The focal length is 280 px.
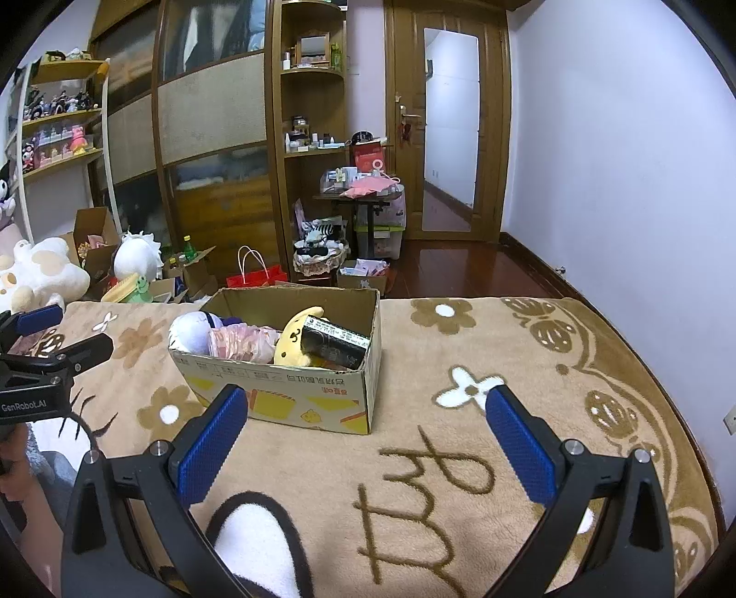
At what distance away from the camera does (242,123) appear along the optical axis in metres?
1.056

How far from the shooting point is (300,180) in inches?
56.88

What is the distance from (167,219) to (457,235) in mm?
2006

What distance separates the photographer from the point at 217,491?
9.15 inches

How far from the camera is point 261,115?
3.436ft

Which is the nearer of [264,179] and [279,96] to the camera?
[279,96]

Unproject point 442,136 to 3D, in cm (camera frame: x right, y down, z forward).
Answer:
(53.3, -118.6, 169.3)

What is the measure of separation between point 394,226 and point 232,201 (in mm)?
929

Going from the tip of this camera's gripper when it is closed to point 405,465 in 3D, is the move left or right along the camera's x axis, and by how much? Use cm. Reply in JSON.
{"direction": "right", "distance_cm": 4.1}

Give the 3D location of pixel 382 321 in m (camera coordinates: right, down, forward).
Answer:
(0.027, 0.027, 0.486)

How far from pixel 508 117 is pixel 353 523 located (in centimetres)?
231.6

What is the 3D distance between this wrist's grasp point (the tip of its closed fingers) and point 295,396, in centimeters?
17.1

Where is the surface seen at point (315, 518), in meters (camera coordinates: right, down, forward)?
(-0.051, 0.210, 0.219)

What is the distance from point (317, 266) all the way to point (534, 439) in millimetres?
1321

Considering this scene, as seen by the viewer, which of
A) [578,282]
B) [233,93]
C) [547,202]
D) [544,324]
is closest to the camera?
[544,324]

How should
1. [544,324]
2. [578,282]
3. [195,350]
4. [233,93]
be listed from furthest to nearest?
[578,282] > [233,93] > [544,324] > [195,350]

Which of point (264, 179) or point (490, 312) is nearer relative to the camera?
point (490, 312)

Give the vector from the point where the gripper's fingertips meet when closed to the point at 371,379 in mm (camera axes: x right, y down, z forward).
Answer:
(4, 42, 167)

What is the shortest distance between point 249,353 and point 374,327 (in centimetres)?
14.7

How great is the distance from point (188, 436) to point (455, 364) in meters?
0.372

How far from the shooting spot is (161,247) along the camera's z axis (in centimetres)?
143.2

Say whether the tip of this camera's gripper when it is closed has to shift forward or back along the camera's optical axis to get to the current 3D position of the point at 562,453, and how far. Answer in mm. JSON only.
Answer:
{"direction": "back", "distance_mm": 70}

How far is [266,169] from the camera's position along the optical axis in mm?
1275

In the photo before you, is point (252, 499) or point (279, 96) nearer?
point (252, 499)

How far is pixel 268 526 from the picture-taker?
207mm

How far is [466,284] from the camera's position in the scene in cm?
156.9

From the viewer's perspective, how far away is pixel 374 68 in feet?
4.509
